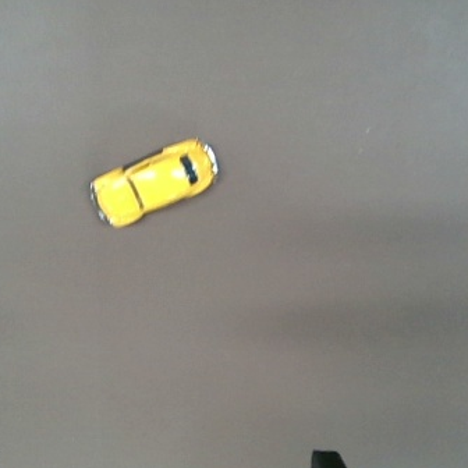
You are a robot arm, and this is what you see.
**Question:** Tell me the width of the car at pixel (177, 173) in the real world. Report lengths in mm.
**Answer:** 47 millimeters

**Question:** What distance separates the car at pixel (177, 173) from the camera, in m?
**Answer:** 0.455 meters

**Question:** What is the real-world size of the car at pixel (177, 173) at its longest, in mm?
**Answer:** 114 millimeters

